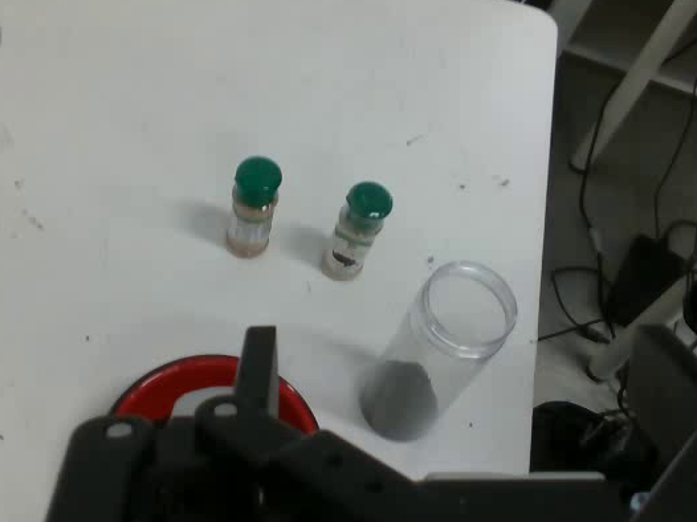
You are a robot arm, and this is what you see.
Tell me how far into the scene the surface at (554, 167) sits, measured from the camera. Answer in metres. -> 1.582m
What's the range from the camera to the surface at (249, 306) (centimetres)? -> 67.7cm
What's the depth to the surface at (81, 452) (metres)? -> 0.123m
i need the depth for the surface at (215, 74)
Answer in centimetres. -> 80.3cm
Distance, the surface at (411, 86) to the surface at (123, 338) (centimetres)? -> 40.9cm
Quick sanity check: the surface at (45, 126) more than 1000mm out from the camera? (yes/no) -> no
